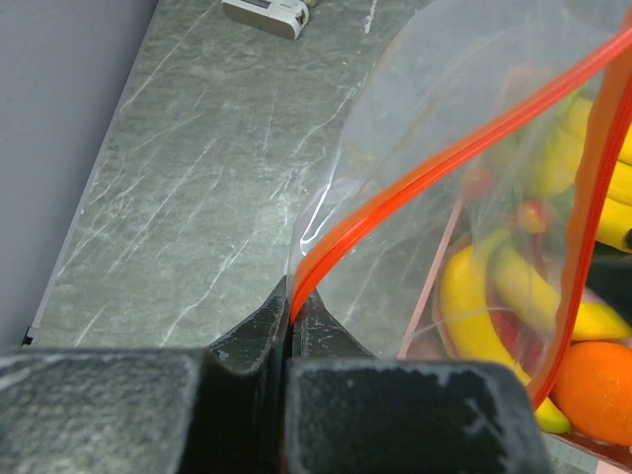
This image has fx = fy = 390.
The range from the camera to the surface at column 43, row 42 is 39.1 centimetres.
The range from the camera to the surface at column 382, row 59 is 45.1 centimetres.
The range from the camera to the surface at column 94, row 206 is 43.4 centimetres.
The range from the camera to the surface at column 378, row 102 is 44.1 centimetres.
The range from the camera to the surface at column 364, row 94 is 44.1 centimetres.
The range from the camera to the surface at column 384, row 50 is 45.4 centimetres.
